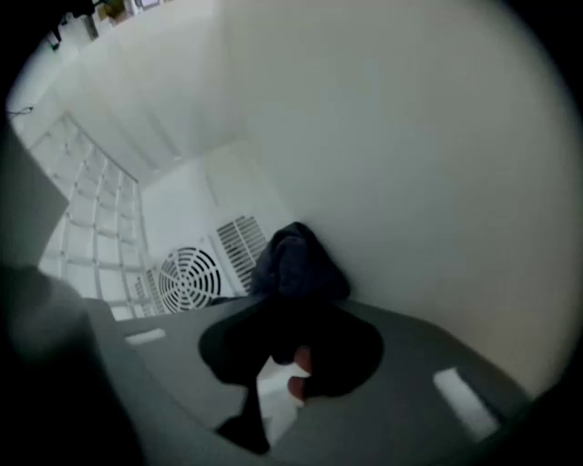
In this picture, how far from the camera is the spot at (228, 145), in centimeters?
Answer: About 16.1 centimeters.
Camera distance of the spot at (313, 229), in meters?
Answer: Around 0.130 meters.
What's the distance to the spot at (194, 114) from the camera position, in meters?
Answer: Estimated at 0.115 meters.
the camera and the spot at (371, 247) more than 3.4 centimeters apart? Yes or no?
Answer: yes
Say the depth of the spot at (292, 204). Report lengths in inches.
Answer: Around 5.1 inches.
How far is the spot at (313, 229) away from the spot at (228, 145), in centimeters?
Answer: 16.1 centimeters or so.
